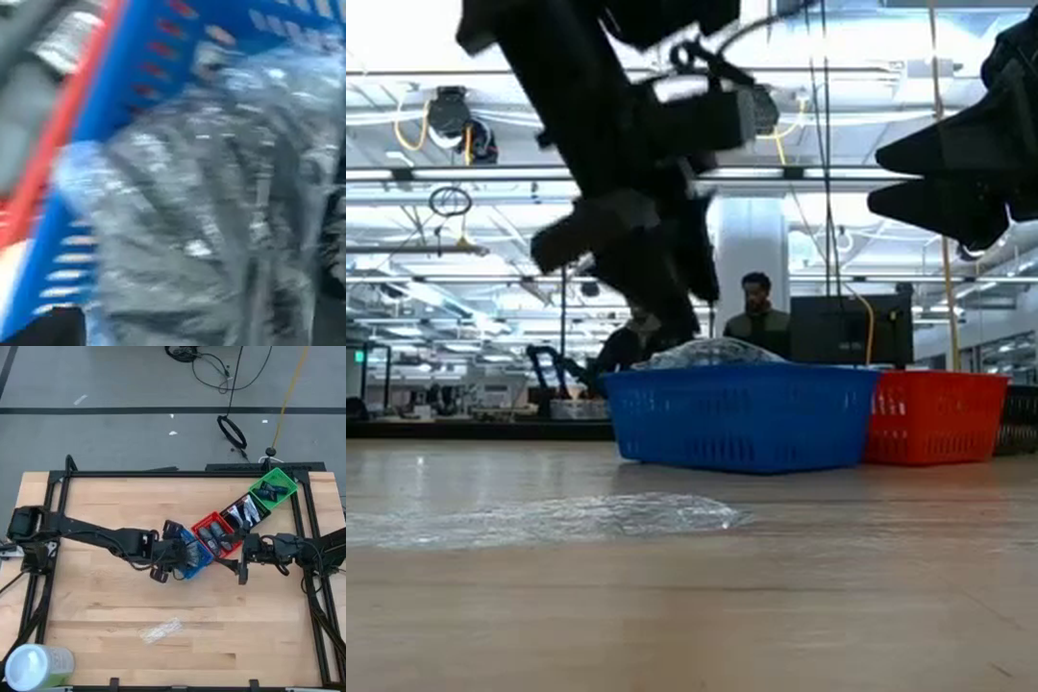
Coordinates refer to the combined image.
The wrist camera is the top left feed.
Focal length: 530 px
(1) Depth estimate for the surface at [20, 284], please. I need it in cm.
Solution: About 16 centimetres
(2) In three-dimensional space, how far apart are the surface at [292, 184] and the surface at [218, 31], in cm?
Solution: About 8 centimetres
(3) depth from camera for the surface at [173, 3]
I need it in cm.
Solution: About 17 centimetres
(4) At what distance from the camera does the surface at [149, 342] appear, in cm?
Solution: About 14 centimetres
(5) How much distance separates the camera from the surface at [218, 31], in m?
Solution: About 0.18 metres
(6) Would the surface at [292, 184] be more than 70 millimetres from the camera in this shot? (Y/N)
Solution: Y
